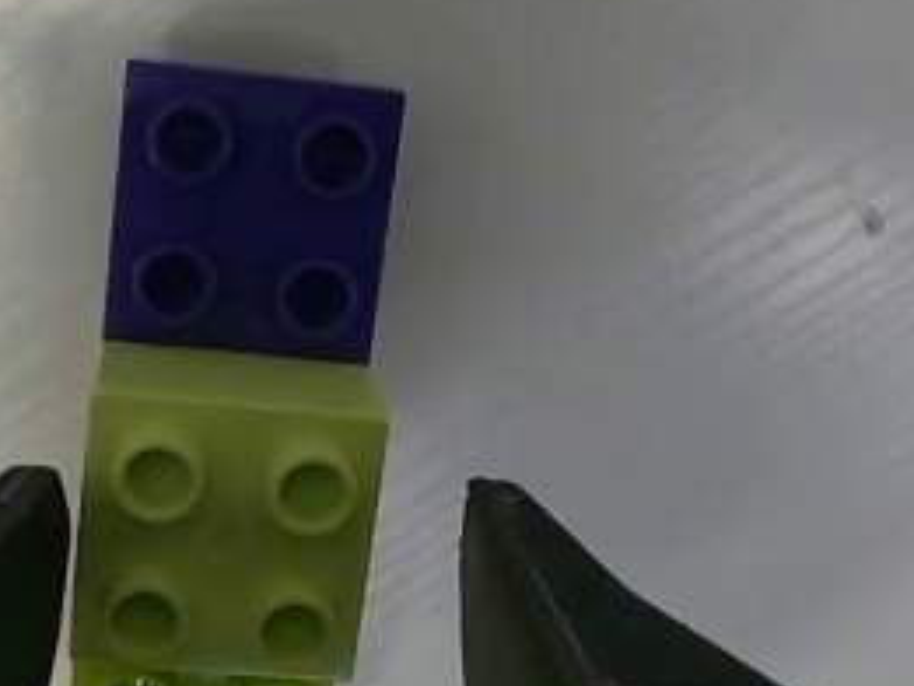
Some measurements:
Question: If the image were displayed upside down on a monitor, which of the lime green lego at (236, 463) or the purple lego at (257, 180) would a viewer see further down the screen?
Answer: the purple lego

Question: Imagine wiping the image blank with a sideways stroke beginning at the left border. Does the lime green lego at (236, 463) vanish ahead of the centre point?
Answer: yes

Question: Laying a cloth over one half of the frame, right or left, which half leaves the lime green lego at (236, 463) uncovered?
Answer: right

